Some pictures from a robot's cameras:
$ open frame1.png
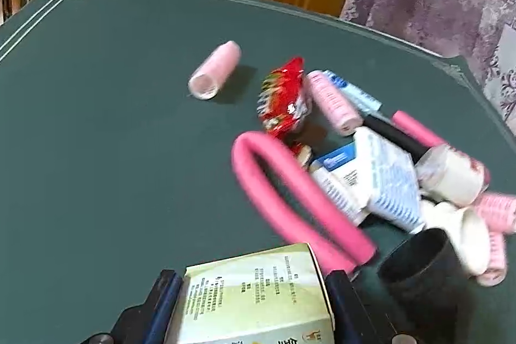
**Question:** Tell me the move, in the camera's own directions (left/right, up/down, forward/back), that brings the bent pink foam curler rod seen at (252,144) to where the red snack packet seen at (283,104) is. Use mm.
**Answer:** right by 24, then up by 36, then forward by 35

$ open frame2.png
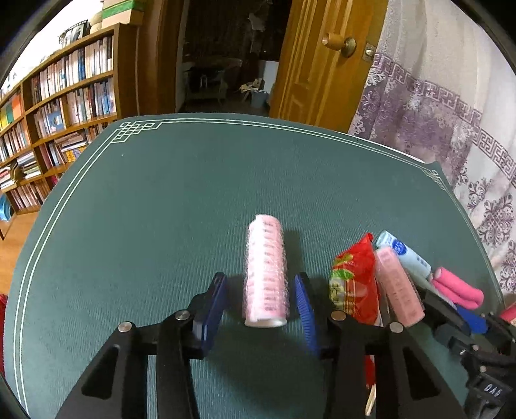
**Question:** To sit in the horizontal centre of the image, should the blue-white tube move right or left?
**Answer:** left

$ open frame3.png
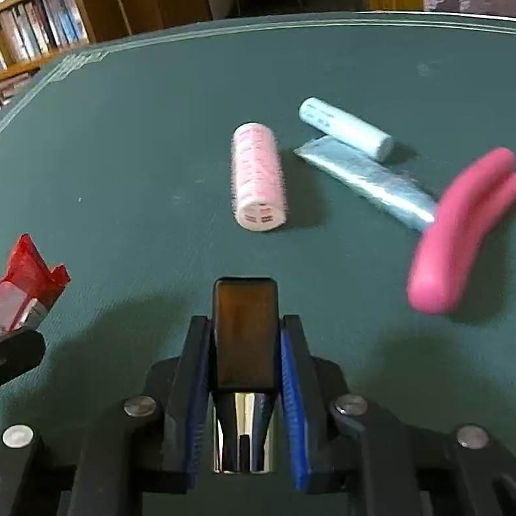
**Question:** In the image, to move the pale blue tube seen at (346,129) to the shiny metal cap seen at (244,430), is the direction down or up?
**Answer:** down

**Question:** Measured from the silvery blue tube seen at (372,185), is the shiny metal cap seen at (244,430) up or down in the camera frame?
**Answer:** down

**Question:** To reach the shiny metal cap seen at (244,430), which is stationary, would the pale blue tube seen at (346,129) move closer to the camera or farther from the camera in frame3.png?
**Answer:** closer

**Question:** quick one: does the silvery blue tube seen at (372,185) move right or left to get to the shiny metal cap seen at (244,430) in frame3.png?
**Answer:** left

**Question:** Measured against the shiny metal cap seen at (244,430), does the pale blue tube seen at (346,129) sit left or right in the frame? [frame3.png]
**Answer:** right

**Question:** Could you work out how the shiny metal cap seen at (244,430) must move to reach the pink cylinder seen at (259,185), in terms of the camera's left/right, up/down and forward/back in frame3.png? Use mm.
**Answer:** right by 8, then up by 74, then forward by 116

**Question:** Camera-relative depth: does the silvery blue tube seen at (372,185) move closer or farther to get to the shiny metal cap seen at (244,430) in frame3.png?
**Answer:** closer

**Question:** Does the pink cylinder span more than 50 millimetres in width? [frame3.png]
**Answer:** No

